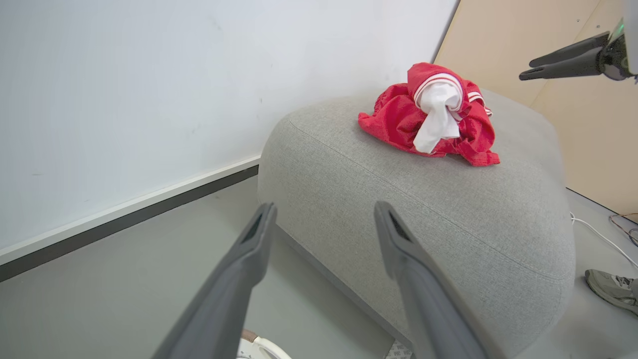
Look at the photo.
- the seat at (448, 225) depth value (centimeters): 32.9
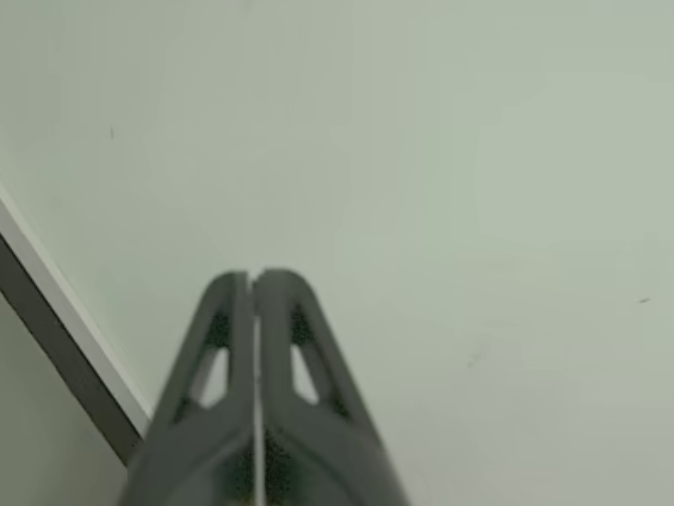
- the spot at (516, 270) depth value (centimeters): 79.5
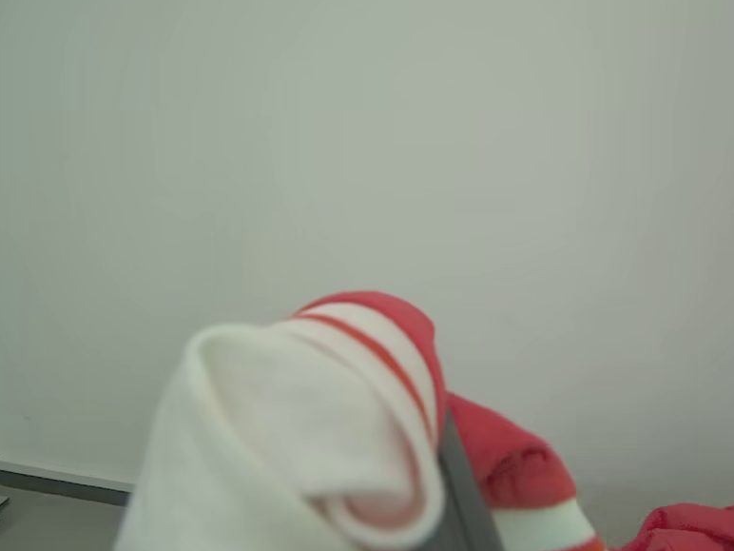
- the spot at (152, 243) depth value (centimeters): 76.2
